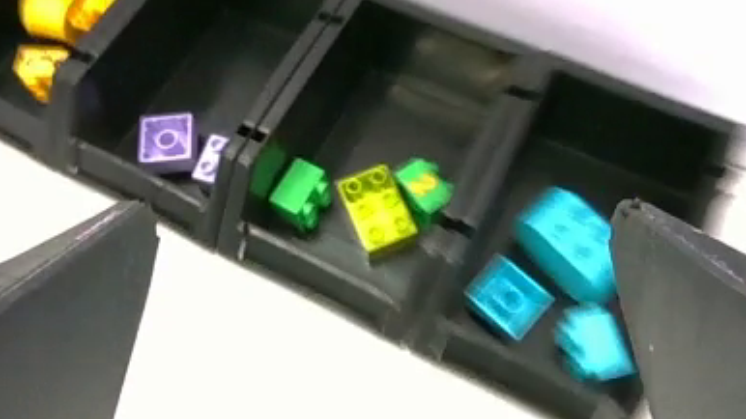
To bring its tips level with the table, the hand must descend 0.298 metres.
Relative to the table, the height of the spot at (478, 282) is 0.024 metres.
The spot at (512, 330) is 0.026 metres above the table.
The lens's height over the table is 0.436 metres.
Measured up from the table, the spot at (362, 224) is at 0.022 metres.
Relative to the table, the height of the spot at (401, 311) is 0.048 metres.
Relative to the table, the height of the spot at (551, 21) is 0.040 metres.
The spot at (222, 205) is 0.057 metres above the table.
